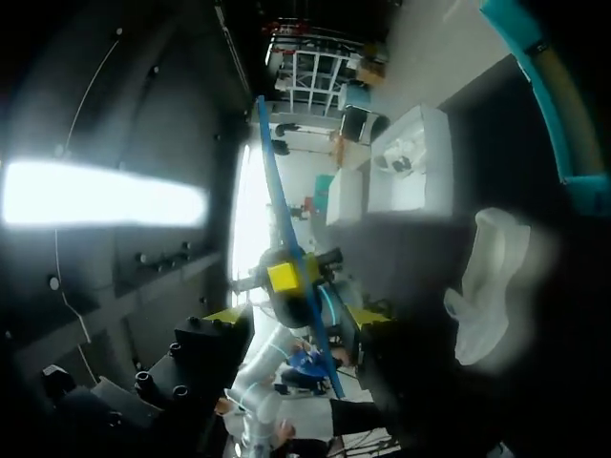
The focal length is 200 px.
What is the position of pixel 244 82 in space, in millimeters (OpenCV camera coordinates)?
(-1328, -3593, 3815)

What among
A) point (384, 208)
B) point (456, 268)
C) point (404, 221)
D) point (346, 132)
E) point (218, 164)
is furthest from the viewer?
point (218, 164)

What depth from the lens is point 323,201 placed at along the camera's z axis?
6.132 feet

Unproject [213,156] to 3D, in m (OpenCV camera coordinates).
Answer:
(-2.044, -1.737, 4.261)

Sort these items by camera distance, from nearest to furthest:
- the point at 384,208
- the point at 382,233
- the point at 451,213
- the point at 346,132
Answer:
1. the point at 451,213
2. the point at 384,208
3. the point at 382,233
4. the point at 346,132

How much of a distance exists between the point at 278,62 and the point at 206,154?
301.7 cm

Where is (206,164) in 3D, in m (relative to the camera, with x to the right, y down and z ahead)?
(-2.096, -1.480, 4.049)

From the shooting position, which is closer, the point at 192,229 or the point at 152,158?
the point at 152,158

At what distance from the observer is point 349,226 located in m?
1.337

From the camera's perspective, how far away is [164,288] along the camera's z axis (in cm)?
269.5

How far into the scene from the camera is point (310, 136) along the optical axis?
4613 mm

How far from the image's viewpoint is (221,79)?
10.595 ft

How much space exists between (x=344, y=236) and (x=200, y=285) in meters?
3.986

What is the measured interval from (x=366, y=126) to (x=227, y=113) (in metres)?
4.101

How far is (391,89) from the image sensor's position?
2.063 meters

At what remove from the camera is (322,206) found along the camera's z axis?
1912mm

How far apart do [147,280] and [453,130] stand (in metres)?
3.484

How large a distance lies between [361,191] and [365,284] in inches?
21.16

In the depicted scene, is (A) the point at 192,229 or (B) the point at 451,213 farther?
(A) the point at 192,229

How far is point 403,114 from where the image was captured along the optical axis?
73.53 inches

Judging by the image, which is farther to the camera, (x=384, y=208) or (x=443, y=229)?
(x=384, y=208)

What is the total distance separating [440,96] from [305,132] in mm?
3849

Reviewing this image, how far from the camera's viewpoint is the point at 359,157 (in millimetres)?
3501
